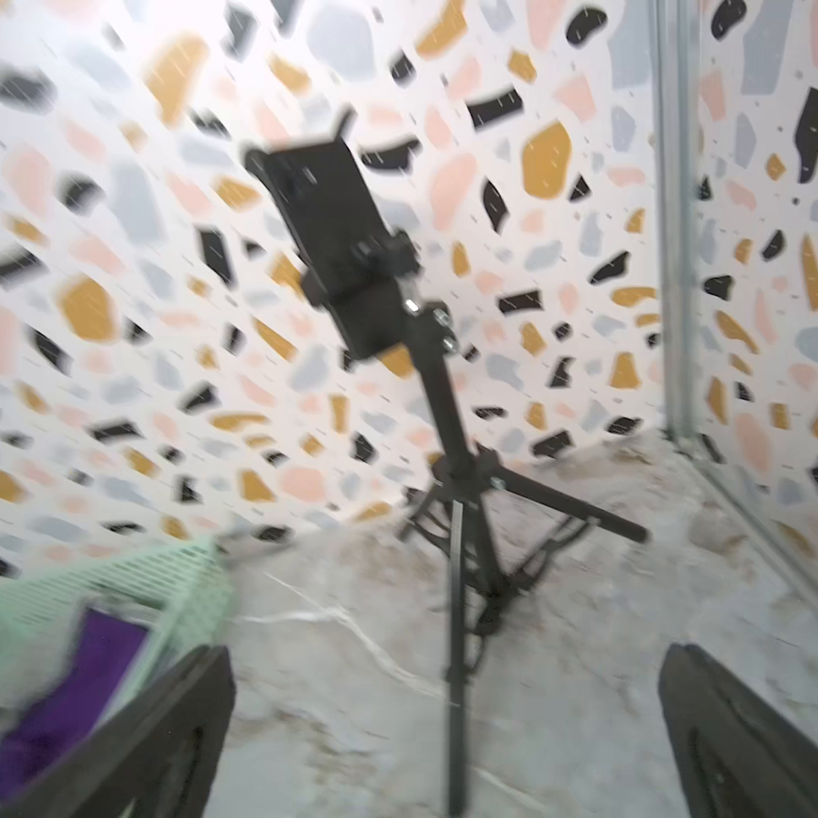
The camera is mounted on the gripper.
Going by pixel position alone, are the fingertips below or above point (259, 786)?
Above.
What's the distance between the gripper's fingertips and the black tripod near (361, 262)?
Around 0.235 meters.
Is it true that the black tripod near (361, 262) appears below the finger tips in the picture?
No.
